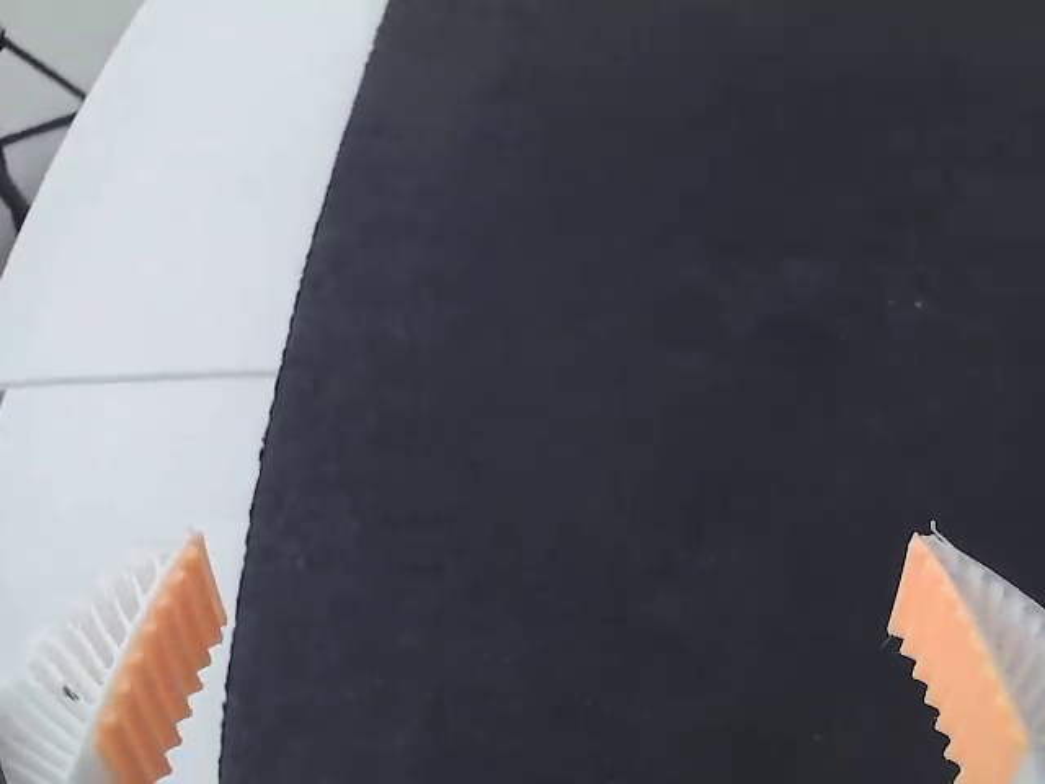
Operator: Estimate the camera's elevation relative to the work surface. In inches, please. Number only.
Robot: 13.9
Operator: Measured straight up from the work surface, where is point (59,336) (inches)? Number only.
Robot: 0.0
